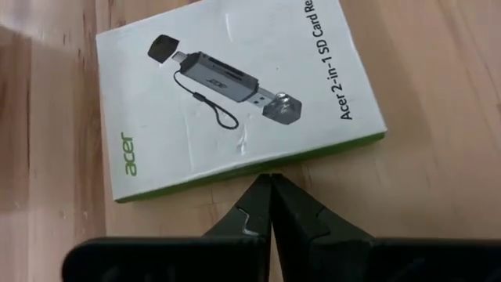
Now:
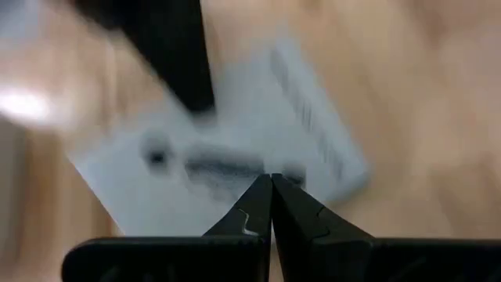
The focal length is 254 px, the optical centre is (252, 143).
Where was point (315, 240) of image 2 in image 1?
on the gripper
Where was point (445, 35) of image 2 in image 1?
out of view
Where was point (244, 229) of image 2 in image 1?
on the gripper
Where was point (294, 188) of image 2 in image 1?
on the gripper
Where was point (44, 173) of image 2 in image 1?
[12, 90]
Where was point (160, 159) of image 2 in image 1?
moved
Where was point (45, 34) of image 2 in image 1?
out of view
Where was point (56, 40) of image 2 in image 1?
out of view
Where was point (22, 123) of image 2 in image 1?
out of view
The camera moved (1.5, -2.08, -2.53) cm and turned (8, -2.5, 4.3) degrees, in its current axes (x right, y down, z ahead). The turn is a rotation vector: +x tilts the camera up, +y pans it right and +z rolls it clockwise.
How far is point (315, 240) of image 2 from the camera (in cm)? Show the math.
Match in image 1: it moves with the camera, so can't triangulate
Depth ≈ 5.7 cm
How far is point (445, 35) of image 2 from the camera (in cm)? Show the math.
Match in image 1: out of view, so can't triangulate
Depth ≈ 14.9 cm
